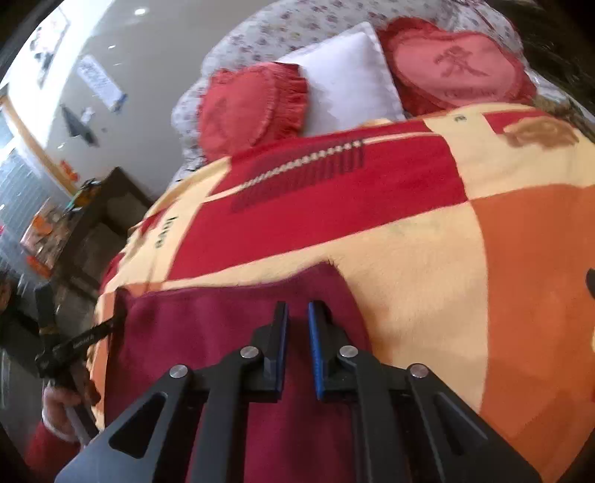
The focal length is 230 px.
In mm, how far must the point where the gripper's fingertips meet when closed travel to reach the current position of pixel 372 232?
69

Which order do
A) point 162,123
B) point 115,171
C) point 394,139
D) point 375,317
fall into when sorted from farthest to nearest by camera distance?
point 115,171 → point 162,123 → point 394,139 → point 375,317

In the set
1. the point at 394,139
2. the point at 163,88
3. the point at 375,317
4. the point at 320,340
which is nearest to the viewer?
the point at 320,340

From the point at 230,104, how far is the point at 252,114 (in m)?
0.09

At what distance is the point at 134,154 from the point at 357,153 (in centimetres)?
165.0

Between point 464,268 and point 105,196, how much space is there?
6.268 ft

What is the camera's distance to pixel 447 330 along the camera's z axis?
0.324ft

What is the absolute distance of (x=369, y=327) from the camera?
4.52 inches

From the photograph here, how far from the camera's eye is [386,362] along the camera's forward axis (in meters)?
0.10

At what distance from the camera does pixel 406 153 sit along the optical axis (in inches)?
7.21

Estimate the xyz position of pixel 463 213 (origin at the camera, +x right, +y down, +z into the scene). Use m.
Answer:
(0.107, -0.023, 0.119)

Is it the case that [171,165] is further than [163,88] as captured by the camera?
Yes

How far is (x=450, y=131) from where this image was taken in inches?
7.40

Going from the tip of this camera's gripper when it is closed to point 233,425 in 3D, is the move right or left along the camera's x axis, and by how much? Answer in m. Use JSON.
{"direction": "left", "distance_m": 0.018}

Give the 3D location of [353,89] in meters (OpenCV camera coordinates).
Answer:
(0.129, -0.370, 0.424)

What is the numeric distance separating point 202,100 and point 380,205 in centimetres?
78.2

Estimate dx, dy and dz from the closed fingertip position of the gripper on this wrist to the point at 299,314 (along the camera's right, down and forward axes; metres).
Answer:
(0.000, 0.001, 0.001)

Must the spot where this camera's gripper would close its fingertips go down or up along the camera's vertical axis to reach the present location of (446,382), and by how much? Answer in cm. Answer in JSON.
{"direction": "down", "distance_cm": 3.5}

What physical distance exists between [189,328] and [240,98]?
1.724ft

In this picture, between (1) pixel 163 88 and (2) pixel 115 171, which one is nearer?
(1) pixel 163 88

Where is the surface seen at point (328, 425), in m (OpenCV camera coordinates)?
(0.016, 0.091, 0.091)

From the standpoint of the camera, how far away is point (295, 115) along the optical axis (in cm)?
43.3

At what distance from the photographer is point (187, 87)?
0.82 m

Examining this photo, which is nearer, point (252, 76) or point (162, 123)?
point (252, 76)

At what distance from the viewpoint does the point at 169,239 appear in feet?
0.96

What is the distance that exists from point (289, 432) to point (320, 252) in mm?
116

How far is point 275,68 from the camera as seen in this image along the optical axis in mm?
407
